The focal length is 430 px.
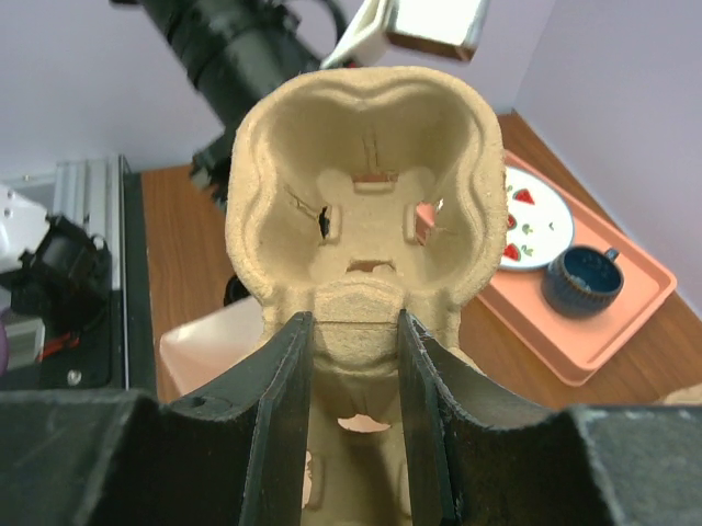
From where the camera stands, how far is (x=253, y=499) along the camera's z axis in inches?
2.63

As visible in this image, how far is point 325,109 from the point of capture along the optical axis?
0.173 metres

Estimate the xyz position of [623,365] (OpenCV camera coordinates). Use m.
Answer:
(0.333, 0.121, 0.539)

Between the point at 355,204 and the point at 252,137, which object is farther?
the point at 355,204

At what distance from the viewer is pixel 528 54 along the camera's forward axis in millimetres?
788

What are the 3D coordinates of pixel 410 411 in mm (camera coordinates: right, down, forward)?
(14, 39, 117)

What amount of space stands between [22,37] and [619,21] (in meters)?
0.805

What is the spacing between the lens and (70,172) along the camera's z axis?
664 mm

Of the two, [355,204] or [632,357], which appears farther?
[632,357]

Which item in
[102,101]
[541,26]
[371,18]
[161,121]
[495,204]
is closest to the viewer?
[495,204]

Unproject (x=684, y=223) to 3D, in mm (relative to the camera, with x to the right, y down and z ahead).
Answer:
(449, -64, 588)

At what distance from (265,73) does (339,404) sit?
0.155 meters

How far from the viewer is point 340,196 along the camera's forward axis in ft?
0.641

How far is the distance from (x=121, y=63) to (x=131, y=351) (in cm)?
39.3

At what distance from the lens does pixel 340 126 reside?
17.8 cm

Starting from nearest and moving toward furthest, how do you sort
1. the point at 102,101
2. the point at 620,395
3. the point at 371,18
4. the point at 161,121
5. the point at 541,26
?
the point at 371,18
the point at 620,395
the point at 102,101
the point at 161,121
the point at 541,26

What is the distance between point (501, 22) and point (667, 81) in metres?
0.280

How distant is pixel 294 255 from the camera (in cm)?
17.6

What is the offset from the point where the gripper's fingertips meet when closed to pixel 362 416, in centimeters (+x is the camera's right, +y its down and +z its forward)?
(0.2, 3.9, 1.5)

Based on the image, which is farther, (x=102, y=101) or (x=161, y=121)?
(x=161, y=121)

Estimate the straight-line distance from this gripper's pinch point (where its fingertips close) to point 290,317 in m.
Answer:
0.023

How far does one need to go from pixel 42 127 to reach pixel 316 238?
64.7cm

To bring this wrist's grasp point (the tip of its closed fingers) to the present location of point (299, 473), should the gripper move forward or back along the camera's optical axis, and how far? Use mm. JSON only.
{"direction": "back", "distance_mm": 35}

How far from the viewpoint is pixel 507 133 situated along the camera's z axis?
811 mm

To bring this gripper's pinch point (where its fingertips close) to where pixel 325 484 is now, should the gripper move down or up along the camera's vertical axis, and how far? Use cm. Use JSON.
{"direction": "down", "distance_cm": 6.4}

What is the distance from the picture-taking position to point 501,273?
1.937 feet

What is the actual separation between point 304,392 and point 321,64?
148 millimetres
